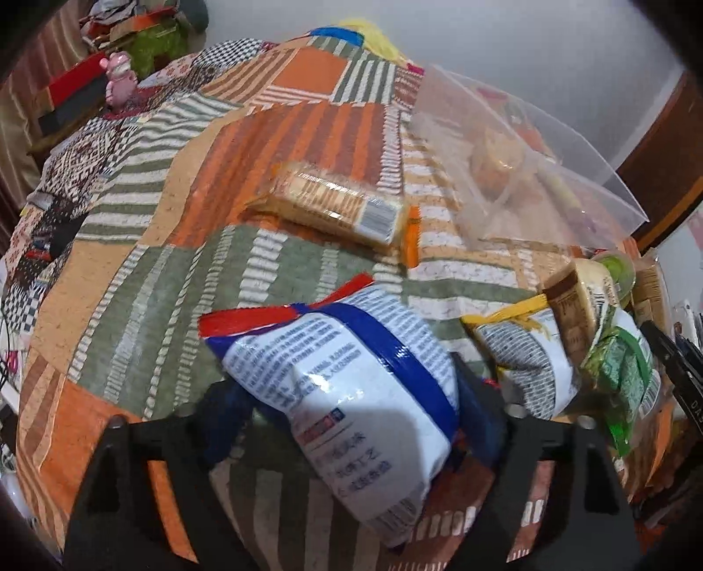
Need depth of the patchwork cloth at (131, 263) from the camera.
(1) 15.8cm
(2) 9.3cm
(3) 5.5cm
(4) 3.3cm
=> (1)
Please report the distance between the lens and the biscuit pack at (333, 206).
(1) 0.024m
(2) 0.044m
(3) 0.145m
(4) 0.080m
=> (3)
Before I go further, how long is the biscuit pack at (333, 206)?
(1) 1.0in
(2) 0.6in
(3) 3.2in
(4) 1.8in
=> (3)
